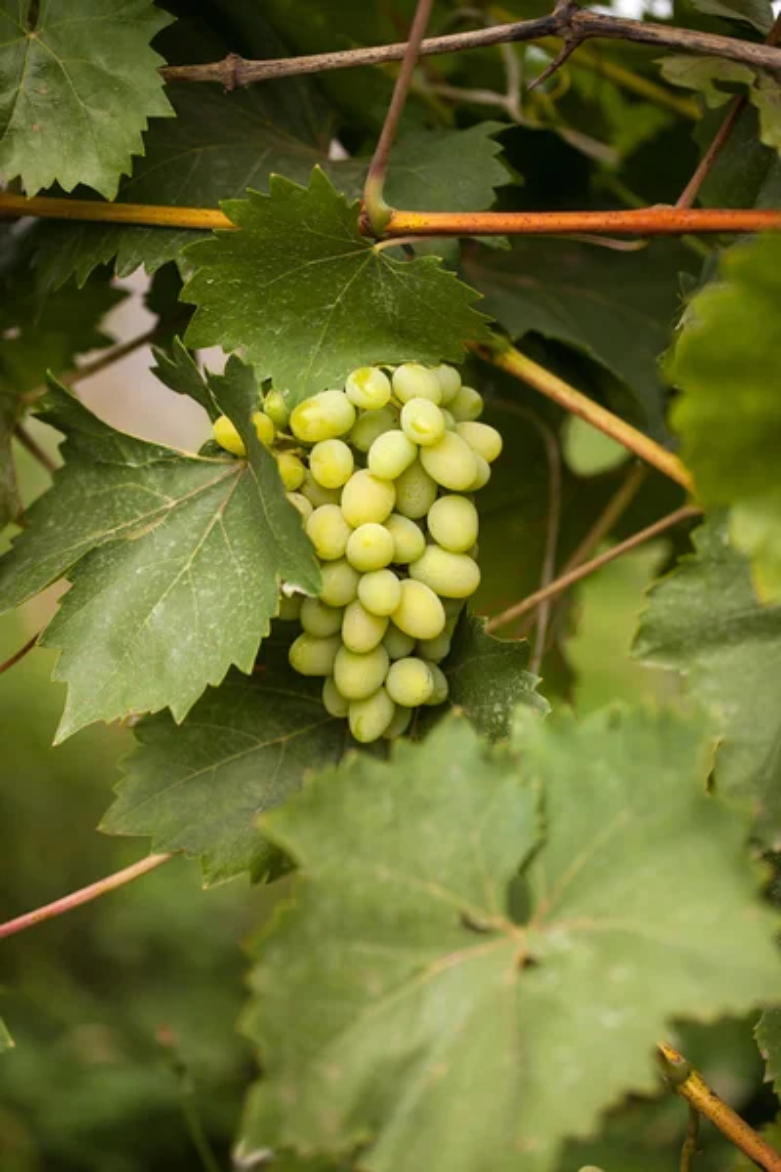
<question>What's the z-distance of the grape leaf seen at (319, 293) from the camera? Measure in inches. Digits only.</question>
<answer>24.9</answer>
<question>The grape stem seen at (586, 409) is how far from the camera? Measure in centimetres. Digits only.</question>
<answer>67.1</answer>
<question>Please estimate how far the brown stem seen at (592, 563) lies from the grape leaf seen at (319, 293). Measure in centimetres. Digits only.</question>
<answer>15.1</answer>
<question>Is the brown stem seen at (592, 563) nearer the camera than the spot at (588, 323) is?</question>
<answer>Yes</answer>
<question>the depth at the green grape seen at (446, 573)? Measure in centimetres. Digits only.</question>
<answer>62.2</answer>
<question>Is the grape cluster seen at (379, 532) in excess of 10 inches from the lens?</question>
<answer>Yes</answer>
